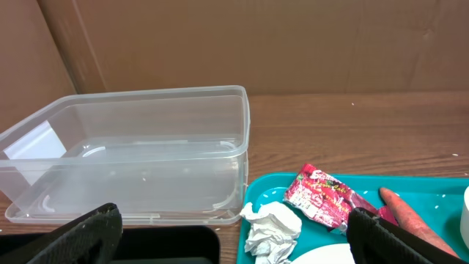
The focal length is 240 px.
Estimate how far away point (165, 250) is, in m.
0.249
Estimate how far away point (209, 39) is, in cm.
57.0
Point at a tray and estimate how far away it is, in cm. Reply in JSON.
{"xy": [432, 194], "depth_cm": 30.2}
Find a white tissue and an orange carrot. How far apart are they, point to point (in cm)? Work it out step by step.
White tissue: at (275, 223), depth ≈ 24.5 cm
Orange carrot: at (411, 222), depth ≈ 24.8 cm
Gap across the image ≈ 14.4 cm
Depth gap = 24.8 − 24.5 = 0.3 cm
Distance = √(gap across the image² + depth gap²) = √(14.4² + 0.3²) = 14.4 cm
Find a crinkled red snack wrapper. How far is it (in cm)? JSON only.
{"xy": [318, 193], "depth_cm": 29.2}
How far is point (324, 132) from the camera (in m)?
0.449
